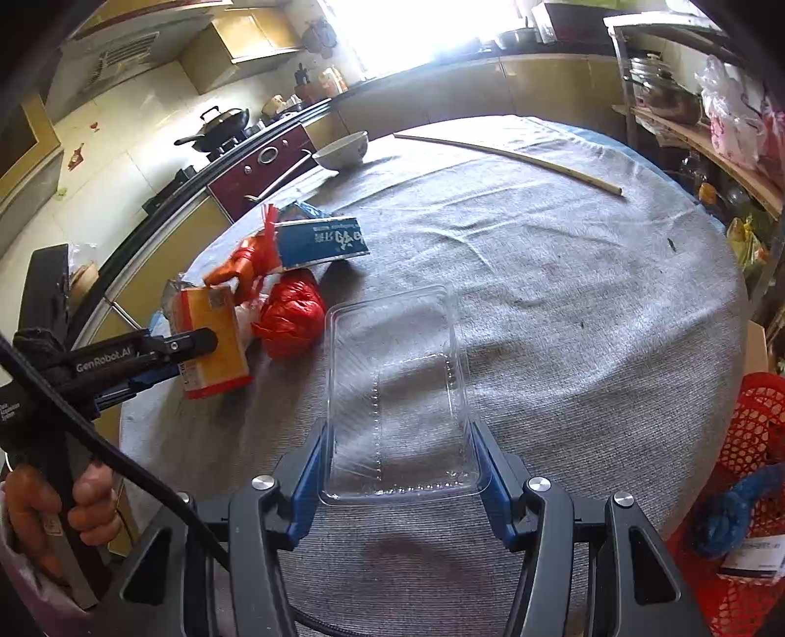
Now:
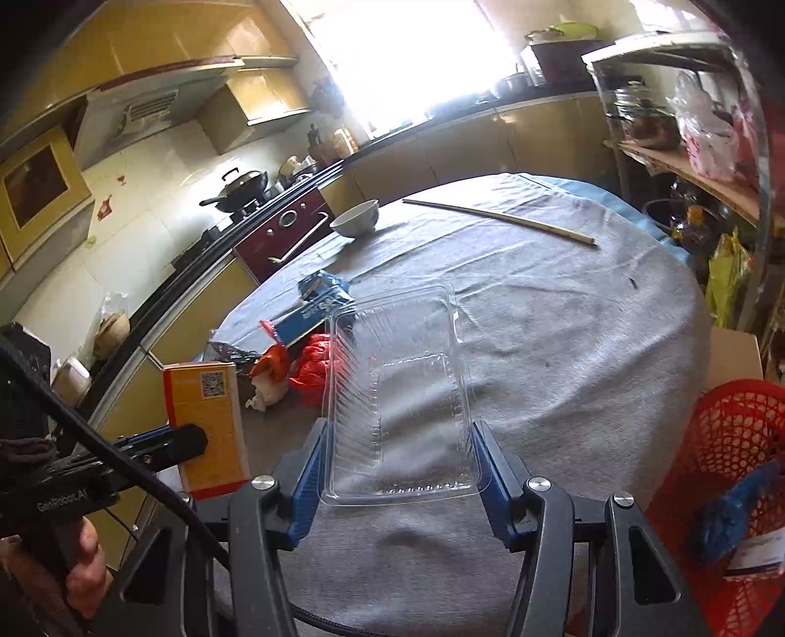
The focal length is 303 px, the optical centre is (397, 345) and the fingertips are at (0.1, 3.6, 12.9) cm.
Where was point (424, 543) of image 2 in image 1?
[423, 542]
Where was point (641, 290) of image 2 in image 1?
[680, 254]
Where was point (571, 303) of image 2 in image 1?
[603, 253]
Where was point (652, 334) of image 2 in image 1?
[698, 306]
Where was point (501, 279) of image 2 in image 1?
[515, 217]
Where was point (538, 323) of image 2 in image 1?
[565, 271]
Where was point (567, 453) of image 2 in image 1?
[612, 443]
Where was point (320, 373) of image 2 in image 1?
[289, 316]
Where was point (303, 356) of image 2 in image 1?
[270, 296]
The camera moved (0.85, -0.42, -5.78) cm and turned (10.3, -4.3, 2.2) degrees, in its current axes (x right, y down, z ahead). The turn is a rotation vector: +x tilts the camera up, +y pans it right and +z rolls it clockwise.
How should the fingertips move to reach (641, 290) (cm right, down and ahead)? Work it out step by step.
In image 1: (680, 254)
Lens distortion: too large to triangulate
Estimated depth ≈ 19.2 cm
Right of the camera ≈ 20.7 cm
Down from the camera ≈ -4.7 cm
From the fingertips = (right, down, depth) - fingertips = (20.7, -4.7, 19.2) - (0.1, 3.6, 12.9) = (20.6, -8.3, 6.3) cm
If I closed now, would that point be between the fingertips? no
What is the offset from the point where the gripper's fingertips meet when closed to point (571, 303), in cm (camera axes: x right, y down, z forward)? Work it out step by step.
In image 1: (603, 253)
Lens distortion: too large to triangulate
Estimated depth ≈ 23.0 cm
Right of the camera ≈ 15.1 cm
Down from the camera ≈ -3.7 cm
From the fingertips = (right, down, depth) - fingertips = (15.1, -3.7, 23.0) - (0.1, 3.6, 12.9) = (15.0, -7.3, 10.1) cm
If I closed now, would that point be between the fingertips? no
